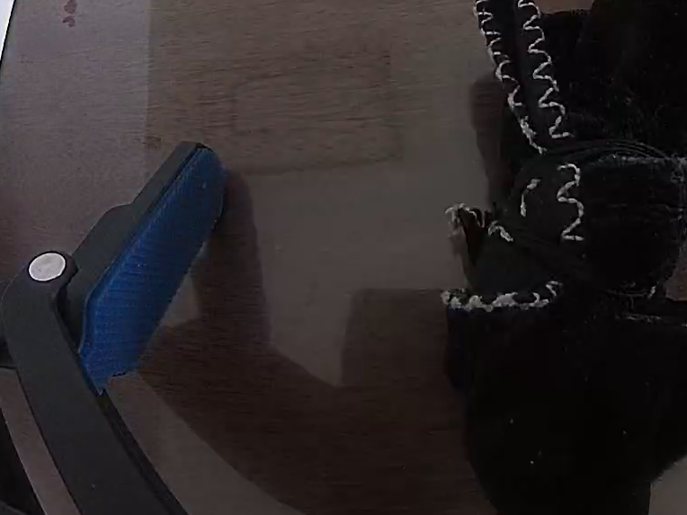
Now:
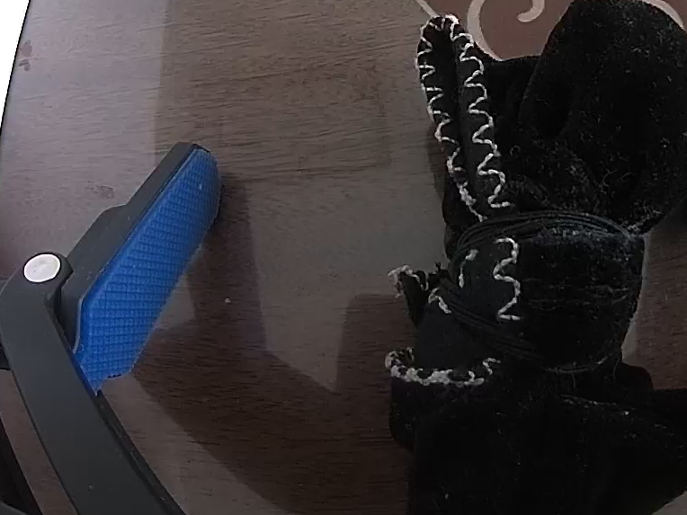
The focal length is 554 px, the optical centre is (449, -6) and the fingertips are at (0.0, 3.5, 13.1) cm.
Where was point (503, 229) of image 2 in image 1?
[564, 157]
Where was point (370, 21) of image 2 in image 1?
out of view
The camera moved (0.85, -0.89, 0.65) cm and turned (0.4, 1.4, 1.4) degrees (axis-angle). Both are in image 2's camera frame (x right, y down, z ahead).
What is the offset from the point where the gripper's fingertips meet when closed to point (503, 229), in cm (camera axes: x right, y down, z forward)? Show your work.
Match in image 1: (564, 157)
Lens distortion: too large to triangulate
Estimated depth: about 7.5 cm
Right of the camera: about 0.8 cm
Down from the camera: about 3.4 cm
From the fingertips = (right, down, depth) - fingertips = (0.8, 3.4, 7.5) - (0.0, 3.5, 13.1) = (0.8, -0.1, -5.6) cm
Between the fingers? no
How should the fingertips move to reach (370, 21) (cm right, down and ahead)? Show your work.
Match in image 1: out of view, so can't triangulate
Estimated depth: about 13.6 cm
Right of the camera = (x - centre x) * depth / focal length = (370 - 449) * 13.6 / 554 = -1.9 cm
Down from the camera = (y - centre y) * depth / focal length = (21 - (-6)) * 13.6 / 554 = 0.7 cm
From the fingertips = (right, down, depth) - fingertips = (-1.9, 0.7, 13.6) - (0.0, 3.5, 13.1) = (-1.9, -2.8, 0.5) cm
Between the fingers? no
